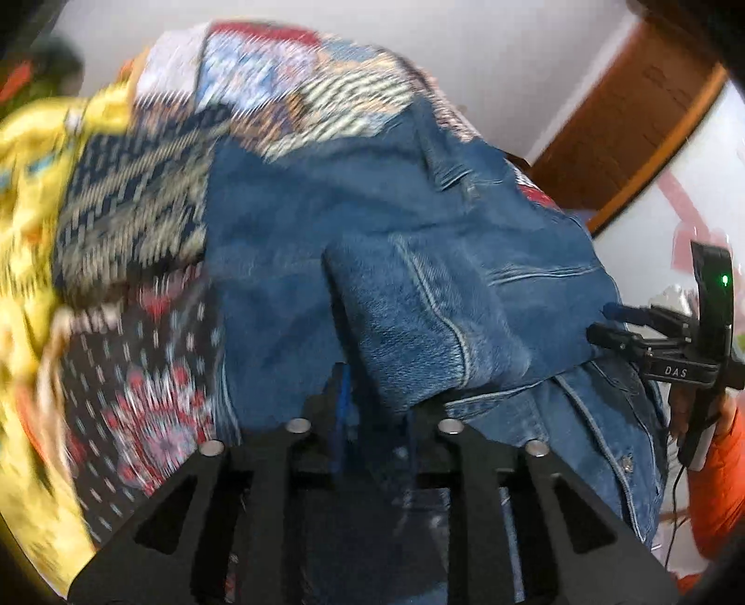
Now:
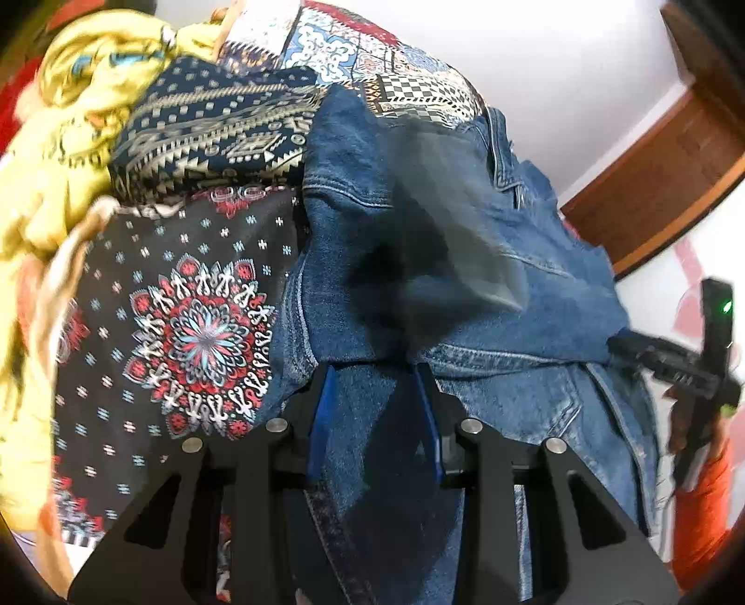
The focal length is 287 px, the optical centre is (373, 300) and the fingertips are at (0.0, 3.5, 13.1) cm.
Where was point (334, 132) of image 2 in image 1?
[227, 200]
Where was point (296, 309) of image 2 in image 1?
[226, 405]
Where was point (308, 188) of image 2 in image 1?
[212, 274]
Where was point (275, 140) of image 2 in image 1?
[180, 220]
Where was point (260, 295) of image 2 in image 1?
[200, 389]
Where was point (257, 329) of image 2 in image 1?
[204, 423]
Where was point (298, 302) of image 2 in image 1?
[225, 398]
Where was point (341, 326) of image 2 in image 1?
[271, 412]
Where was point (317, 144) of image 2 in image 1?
[211, 220]
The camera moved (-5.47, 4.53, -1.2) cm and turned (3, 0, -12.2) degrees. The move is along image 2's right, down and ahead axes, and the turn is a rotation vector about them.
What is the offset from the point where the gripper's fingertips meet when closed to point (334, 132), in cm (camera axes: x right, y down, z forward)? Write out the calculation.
Match in image 1: (227, 200)
Lens distortion: too large to triangulate
Estimated depth ≈ 18.8 cm
Right of the camera ≈ -2.9 cm
Down from the camera ≈ -12.7 cm
From the fingertips = (right, down, depth) - fingertips = (-2.9, -12.7, 18.8) - (0.0, 3.5, 13.1) = (-2.9, -16.2, 5.7) cm
Between the fingers? no
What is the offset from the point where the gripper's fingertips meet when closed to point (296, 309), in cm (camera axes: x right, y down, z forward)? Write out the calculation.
Match in image 1: (226, 405)
Lens distortion: too large to triangulate
Estimated depth ≈ 14.6 cm
Right of the camera = (x - centre x) * depth / focal length = (296 - 373) * 14.6 / 287 = -3.9 cm
Down from the camera = (y - centre y) * depth / focal length = (309 - 300) * 14.6 / 287 = 0.5 cm
From the fingertips = (right, down, depth) - fingertips = (-3.9, 0.5, 14.6) - (0.0, 3.5, 13.1) = (-3.9, -3.0, 1.5) cm
Between the fingers? no
